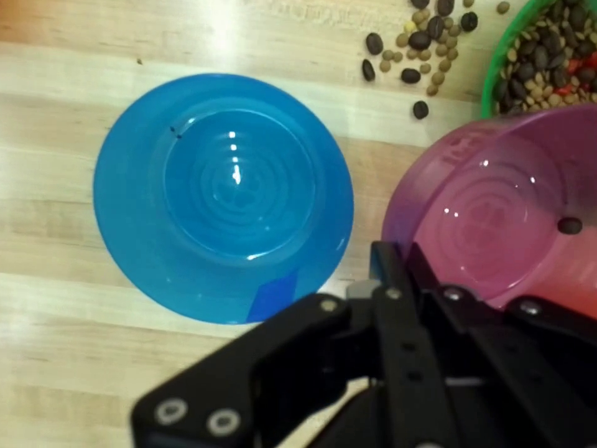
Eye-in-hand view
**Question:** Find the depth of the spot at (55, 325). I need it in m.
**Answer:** 0.287 meters

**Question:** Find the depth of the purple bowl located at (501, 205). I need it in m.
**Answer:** 0.193 meters

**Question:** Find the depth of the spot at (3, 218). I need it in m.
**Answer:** 0.268 meters

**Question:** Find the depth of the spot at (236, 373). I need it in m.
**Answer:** 0.094 meters

